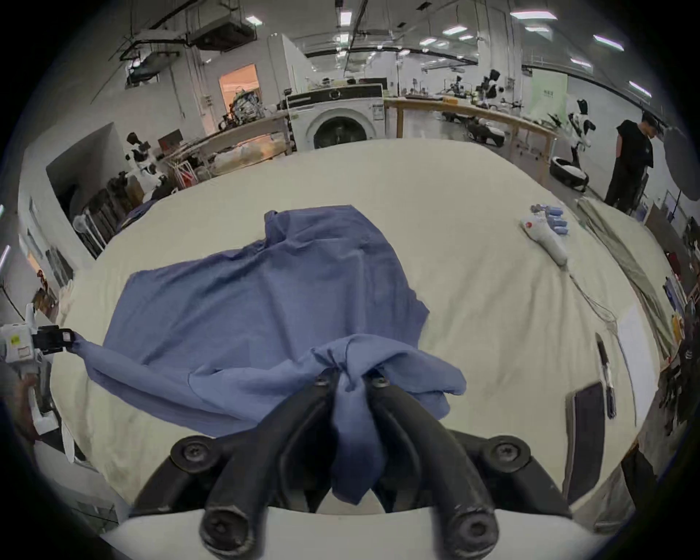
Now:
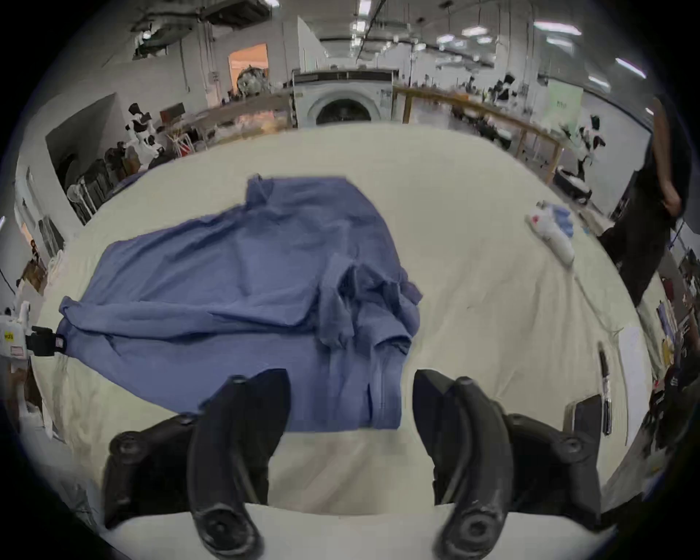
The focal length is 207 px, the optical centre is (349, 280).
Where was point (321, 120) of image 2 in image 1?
[319, 141]
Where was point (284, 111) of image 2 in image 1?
[281, 132]
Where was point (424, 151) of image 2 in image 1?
[421, 167]
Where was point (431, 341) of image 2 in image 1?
[440, 347]
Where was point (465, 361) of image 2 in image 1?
[468, 364]
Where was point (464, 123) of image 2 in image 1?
[456, 125]
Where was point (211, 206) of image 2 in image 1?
[229, 240]
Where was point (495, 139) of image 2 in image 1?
[488, 138]
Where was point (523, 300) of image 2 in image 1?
[520, 302]
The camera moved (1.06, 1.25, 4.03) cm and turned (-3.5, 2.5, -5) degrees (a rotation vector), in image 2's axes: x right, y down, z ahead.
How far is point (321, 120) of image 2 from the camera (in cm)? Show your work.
In image 1: (319, 141)
Lens distortion: too large to triangulate
Depth by eye ~ 105.0 cm
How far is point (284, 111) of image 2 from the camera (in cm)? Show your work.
In image 1: (281, 132)
Lens distortion: too large to triangulate
Depth by eye ~ 113.6 cm
